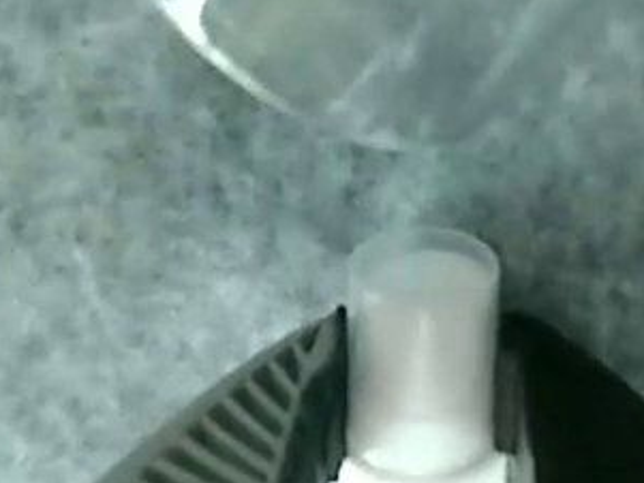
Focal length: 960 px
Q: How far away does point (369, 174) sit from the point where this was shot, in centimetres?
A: Approximately 13.0 centimetres.
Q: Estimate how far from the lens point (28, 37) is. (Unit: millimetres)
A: Somewhere near 145 millimetres.
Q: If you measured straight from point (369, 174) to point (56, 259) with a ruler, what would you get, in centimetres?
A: It's about 5.9 centimetres.
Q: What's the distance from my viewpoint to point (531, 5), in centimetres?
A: Roughly 10.9 centimetres from the viewpoint.
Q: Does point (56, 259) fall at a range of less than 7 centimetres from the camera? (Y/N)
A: N
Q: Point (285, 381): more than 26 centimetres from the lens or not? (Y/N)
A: N
